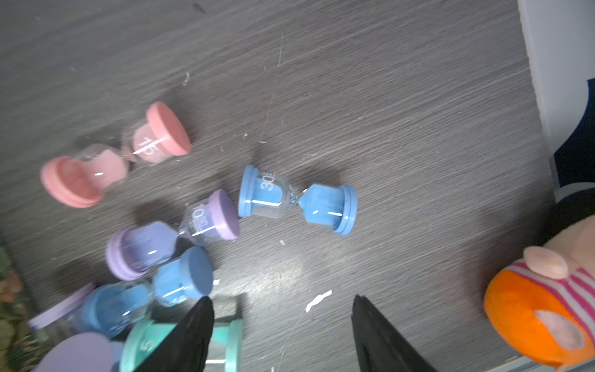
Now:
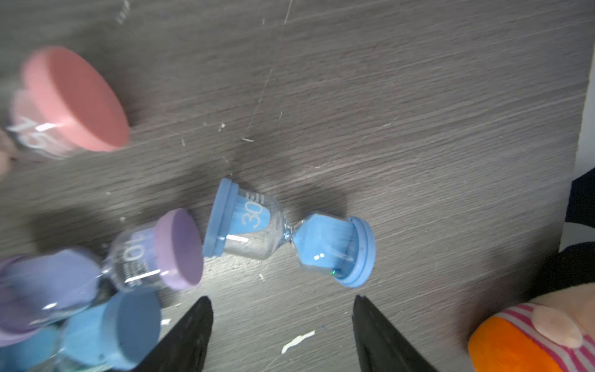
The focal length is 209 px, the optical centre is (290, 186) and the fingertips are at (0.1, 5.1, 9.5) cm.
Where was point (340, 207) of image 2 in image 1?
[335, 182]
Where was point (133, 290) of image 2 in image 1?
[198, 240]
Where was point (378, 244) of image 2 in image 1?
[372, 210]
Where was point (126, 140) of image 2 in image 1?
[190, 149]
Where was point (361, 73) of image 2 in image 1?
[334, 86]
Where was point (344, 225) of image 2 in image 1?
[335, 191]
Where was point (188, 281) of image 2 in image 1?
[233, 233]
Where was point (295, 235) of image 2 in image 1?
[299, 200]
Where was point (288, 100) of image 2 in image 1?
[286, 112]
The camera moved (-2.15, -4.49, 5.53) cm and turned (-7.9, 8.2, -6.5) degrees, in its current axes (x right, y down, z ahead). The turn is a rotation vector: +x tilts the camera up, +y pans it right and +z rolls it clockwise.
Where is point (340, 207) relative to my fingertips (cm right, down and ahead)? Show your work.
Same point in image 1: (335, 182)
Lens distortion: small
With the camera's turn undone = (335, 182) rotated by (7.9, -8.2, 6.5) degrees = (307, 157)
Parallax in y = 157 - 207 = -50 px
Pixels from centre = 157 - 186 = -29 px
Depth = (focal length · move down - pixels from centre · move ahead) / parallax = (209 · (-4.49) - (-29) · 5.53) / (-50) = (-938.41 - (-160.37)) / (-50) = -778.04 / (-50) = 15.6 cm
Right of the camera ≈ 3.7 cm
Down from the camera ≈ 1.4 cm
From the fingertips = (right, down, depth) - fingertips = (3.7, 1.4, 15.6) - (0.1, 5.1, 9.5) = (3.6, -3.7, 6.1) cm
Would closing now pinch that exact spot? no
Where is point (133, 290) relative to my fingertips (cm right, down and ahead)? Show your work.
Same point in image 1: (198, 240)
Lens distortion: small
With the camera's turn undone = (198, 240) rotated by (7.9, -8.2, 6.5) degrees = (158, 200)
Parallax in y = 200 - 290 = -90 px
Pixels from centre = 200 - 186 = 14 px
Depth = (focal length · move down - pixels from centre · move ahead) / parallax = (209 · (-4.49) - 14 · 5.53) / (-90) = (-938.41 - 77.42) / (-90) = -1015.83 / (-90) = 11.3 cm
Right of the camera ≈ -8.5 cm
Down from the camera ≈ 5.2 cm
From the fingertips = (right, down, depth) - fingertips = (-8.5, 5.2, 11.3) - (0.1, 5.1, 9.5) = (-8.6, 0.1, 1.8) cm
Would closing now pinch that exact spot? no
